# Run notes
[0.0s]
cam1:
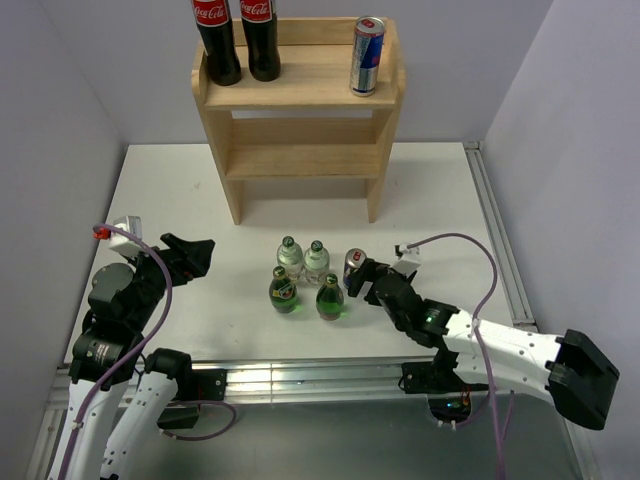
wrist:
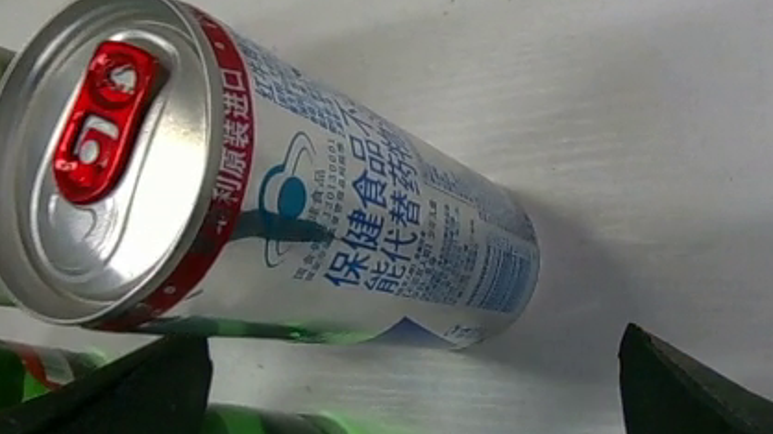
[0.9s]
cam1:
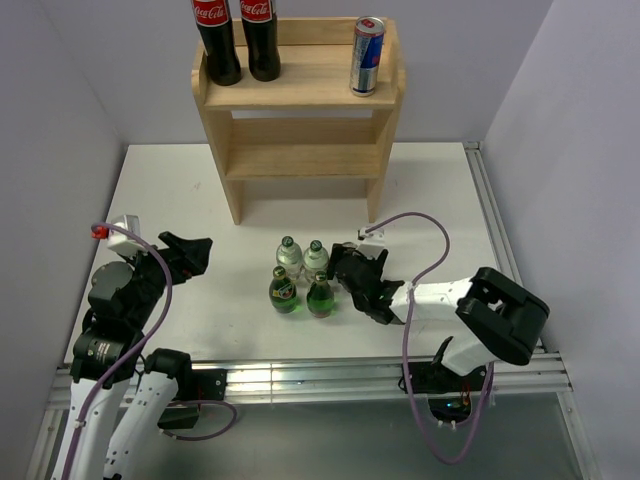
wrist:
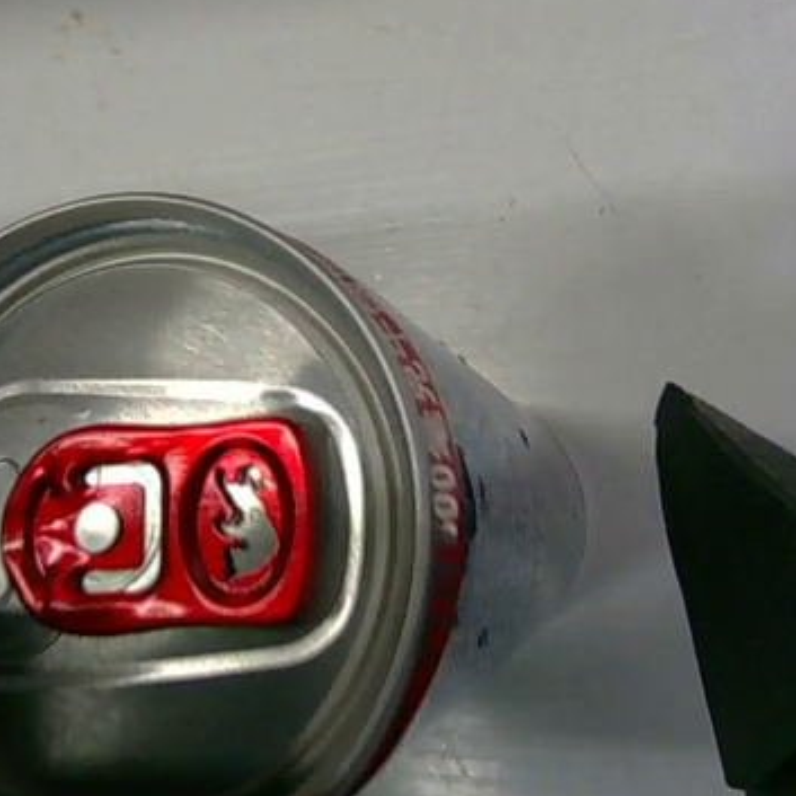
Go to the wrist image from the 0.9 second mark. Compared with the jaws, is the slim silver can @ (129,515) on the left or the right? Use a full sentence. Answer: Relative to my fingers, the slim silver can @ (129,515) is on my left.
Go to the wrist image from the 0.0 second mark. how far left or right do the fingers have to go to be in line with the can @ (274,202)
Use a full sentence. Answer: The lateral offset of the can @ (274,202) from the gripper fingertips is 1.8 centimeters left.
